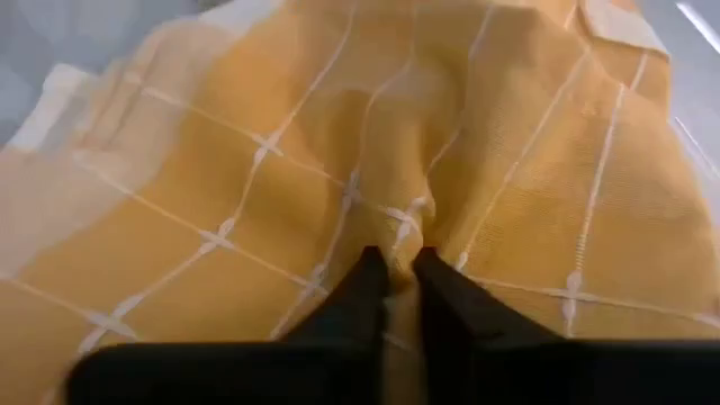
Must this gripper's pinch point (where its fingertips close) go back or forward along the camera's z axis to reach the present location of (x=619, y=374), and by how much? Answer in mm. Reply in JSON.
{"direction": "back", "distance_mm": 74}

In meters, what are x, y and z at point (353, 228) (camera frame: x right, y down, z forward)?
(-0.004, 0.008, 0.114)

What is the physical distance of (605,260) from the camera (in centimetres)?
11.5

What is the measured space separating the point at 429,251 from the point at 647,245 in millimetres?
74

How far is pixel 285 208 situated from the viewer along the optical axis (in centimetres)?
11.8

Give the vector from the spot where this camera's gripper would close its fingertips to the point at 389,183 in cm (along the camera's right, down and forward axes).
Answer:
(-0.3, -2.5, 0.4)

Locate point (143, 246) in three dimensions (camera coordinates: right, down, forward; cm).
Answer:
(-6.9, 1.3, 11.2)

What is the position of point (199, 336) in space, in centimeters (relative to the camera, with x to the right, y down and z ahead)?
(-4.6, 3.7, 10.1)

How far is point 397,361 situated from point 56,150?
0.419ft

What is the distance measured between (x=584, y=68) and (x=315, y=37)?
0.105 meters

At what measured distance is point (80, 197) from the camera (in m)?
0.115

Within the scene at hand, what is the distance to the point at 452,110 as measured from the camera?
13.0 cm

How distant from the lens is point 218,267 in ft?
0.368

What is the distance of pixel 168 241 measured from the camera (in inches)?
4.49

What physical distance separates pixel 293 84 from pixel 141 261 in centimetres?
7.9

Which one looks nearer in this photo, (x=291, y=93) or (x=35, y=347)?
(x=35, y=347)

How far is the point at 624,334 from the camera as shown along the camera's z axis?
10.5 cm

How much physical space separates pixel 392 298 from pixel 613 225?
3.14 inches

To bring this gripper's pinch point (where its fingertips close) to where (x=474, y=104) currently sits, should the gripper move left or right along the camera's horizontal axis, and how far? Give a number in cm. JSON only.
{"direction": "right", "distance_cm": 2.8}

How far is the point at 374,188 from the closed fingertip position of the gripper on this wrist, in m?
0.025

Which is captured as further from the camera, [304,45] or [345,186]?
[304,45]

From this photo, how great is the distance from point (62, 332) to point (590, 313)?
15.0cm

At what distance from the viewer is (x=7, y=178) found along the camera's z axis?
0.378 feet

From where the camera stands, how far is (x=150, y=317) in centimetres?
10.3
